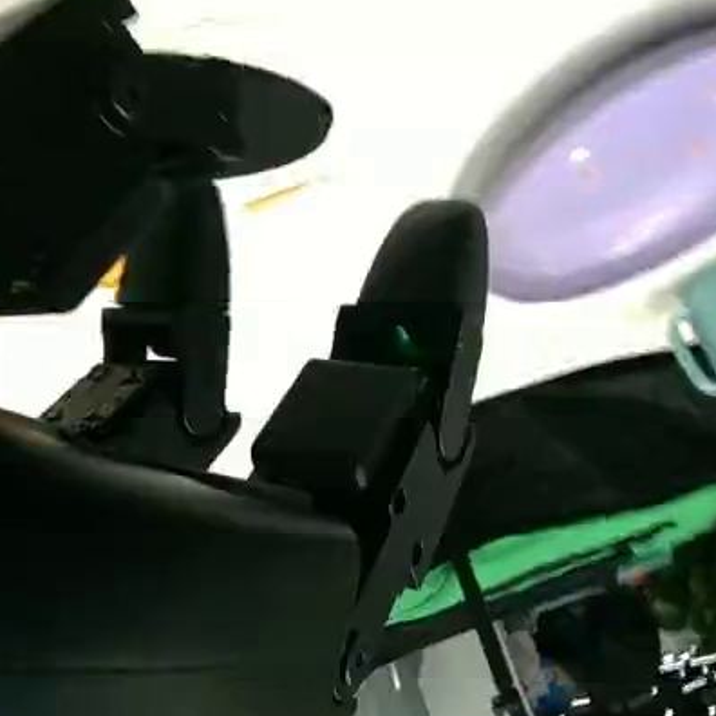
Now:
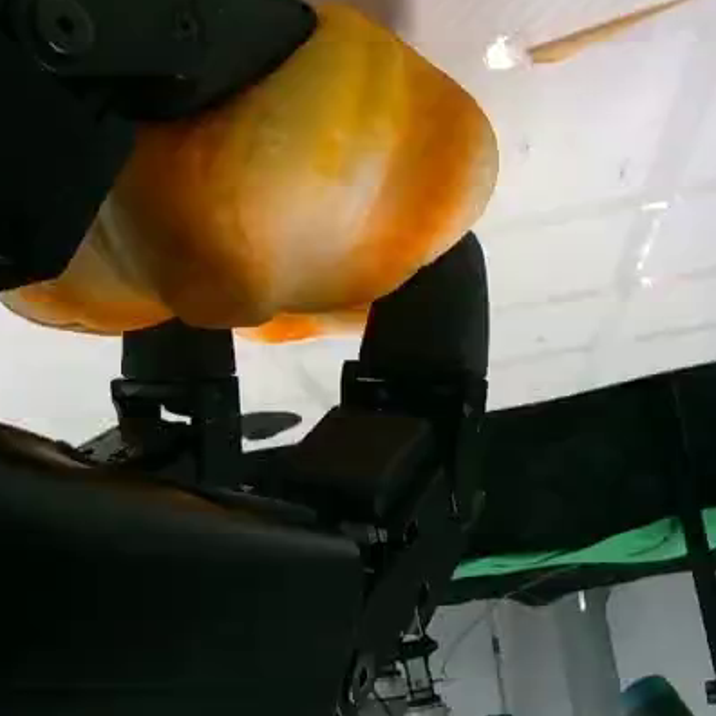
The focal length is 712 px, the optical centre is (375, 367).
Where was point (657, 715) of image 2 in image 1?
out of view
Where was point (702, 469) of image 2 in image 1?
[462, 517]
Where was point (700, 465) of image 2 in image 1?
[460, 514]
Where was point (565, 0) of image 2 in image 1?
[259, 177]
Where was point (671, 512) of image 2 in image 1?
[444, 558]
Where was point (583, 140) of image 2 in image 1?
[290, 254]
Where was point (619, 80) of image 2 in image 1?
[303, 218]
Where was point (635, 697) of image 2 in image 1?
out of view
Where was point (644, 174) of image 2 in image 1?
[336, 273]
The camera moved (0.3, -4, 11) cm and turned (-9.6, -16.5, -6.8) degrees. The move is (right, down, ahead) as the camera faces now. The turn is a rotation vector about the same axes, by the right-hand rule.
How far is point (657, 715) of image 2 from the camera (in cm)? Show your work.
In image 1: out of view, so can't triangulate
Depth by eye ~ 118.4 cm
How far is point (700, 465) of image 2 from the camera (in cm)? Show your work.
In image 1: (460, 514)
Lens distortion: small
With the camera's turn undone = (460, 514) rotated by (9.6, 16.5, 6.8) degrees = (665, 421)
Shift in y = 421 - 465 = -44 px
Pixels from centre = 421 - 367 = 54 px
Depth = (focal length * move down - pixels from centre * move ahead) / shift = (712 * (-4) - 54 * 11) / (-44) = (-2848 - 594) / (-44) = -3442 / (-44) = 78.2 cm
